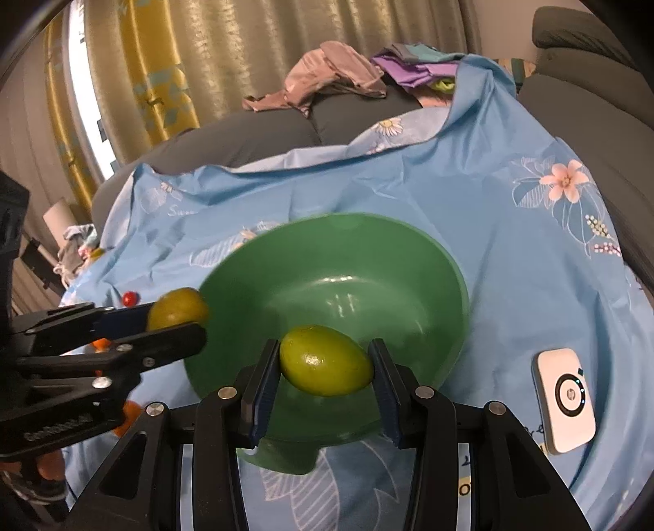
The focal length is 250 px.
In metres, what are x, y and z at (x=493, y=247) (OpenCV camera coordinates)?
(0.222, -0.043, 0.277)

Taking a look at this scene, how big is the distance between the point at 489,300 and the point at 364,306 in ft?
0.444

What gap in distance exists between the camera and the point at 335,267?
261 millimetres

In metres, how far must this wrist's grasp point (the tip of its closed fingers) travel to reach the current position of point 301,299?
0.133

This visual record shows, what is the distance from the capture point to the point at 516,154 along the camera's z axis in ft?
1.238

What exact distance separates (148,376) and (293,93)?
635 millimetres

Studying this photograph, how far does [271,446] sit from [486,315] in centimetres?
21.9

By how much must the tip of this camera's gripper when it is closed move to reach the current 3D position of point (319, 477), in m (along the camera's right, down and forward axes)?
(-0.006, 0.103, 0.008)

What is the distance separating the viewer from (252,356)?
0.711 ft

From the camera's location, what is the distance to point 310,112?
0.517 m

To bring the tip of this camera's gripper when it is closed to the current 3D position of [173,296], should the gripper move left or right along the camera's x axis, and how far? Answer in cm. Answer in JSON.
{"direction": "left", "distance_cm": 8.9}

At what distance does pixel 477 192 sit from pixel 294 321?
403mm

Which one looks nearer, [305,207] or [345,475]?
[345,475]

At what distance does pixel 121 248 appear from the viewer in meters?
0.481

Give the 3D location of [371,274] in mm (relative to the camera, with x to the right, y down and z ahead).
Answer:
(46, -6, 249)

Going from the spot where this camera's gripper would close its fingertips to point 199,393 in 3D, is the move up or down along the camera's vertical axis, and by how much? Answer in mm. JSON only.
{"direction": "down", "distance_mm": 31}

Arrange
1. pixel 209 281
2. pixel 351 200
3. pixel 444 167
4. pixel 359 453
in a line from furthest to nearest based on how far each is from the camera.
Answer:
pixel 444 167 > pixel 351 200 > pixel 209 281 > pixel 359 453

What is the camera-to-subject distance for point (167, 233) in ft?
1.458

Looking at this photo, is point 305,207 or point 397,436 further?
point 305,207

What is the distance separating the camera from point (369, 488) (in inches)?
4.88

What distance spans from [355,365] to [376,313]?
139 millimetres

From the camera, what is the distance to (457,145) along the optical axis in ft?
1.457

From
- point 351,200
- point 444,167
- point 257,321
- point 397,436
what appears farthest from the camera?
point 444,167

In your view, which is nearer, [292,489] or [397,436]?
[397,436]

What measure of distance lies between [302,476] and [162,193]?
67.8 cm

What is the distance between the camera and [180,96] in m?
0.707

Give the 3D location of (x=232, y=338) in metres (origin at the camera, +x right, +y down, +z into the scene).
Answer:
(-0.086, 0.054, 0.217)
